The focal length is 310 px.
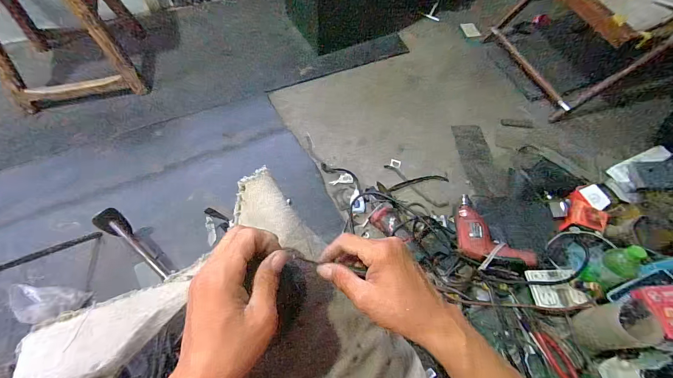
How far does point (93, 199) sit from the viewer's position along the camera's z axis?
0.860 meters

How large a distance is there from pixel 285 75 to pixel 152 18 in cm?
52.3

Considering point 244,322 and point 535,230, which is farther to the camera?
point 535,230

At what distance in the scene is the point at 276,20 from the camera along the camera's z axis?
46.75 inches

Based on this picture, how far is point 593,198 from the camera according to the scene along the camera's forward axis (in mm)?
832

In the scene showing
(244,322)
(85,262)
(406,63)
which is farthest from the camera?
(406,63)

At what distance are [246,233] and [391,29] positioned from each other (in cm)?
114.4

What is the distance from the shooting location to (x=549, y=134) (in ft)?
3.364

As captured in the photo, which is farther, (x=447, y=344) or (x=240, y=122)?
(x=240, y=122)

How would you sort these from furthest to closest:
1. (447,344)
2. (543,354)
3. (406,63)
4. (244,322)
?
(406,63) > (543,354) > (447,344) > (244,322)

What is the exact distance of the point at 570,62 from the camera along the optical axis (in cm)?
96.0

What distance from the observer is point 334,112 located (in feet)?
3.502

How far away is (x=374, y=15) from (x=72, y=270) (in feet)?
3.965

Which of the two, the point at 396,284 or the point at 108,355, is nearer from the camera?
the point at 396,284

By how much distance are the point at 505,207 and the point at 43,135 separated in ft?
4.369

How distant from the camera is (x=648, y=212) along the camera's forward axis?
30.54 inches

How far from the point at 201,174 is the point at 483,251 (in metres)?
0.800

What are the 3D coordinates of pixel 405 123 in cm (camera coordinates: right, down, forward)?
(24.5, -23.4, 111.2)

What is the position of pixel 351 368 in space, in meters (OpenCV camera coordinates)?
(0.017, 0.202, 0.350)

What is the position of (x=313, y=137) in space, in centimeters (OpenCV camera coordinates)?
(-7.5, -17.0, 101.6)

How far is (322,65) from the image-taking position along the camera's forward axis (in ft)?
3.768

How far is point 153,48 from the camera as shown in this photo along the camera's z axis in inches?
42.68
